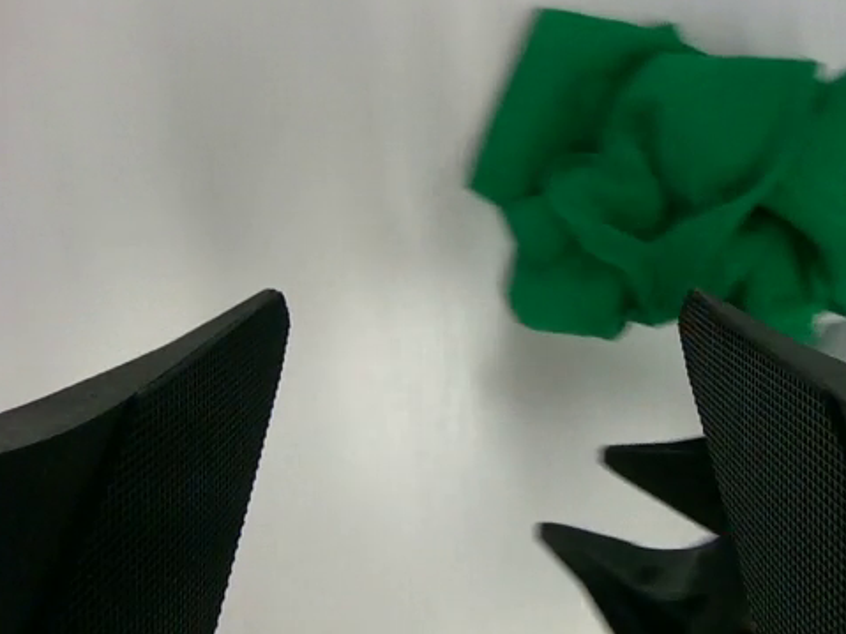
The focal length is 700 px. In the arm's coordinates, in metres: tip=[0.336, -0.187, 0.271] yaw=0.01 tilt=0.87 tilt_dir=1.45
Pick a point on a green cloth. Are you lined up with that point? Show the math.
Green cloth: pixel (656, 170)
Going straight down, the gripper lands at: (417, 253)
Error right in the picture: about 0.101 m
Error up in the picture: about 0.041 m
Picture right, in the arm's axes = (cos(yaw), sin(yaw)) = (cos(0.01), sin(0.01)) = (1.000, 0.010)
Picture up, in the arm's axes = (-sin(yaw), cos(yaw)) = (-0.010, 1.000)
Move = error right * picture right + error up * picture up = 0.101 * (1.000, 0.010) + 0.041 * (-0.010, 1.000) = (0.101, 0.042) m
Goal = tip + move = (0.336, -0.187) + (0.101, 0.042) = (0.437, -0.145) m
Distance to move = sqrt(0.101^2 + 0.042^2) = 0.109 m
Lined up (within 0.02 m)? 0.109 >= 0.02, so no
